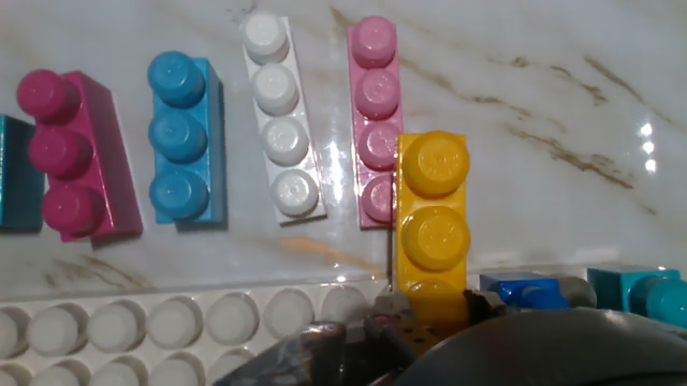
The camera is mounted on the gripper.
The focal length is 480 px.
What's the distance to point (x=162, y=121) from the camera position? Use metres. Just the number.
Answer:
0.259
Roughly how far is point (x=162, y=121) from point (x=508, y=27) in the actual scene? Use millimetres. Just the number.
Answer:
228
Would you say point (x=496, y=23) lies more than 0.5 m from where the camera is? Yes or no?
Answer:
no
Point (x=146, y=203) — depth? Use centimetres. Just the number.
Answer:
31.1
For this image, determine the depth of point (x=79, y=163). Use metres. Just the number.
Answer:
0.265
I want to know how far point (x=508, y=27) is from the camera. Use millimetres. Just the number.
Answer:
326
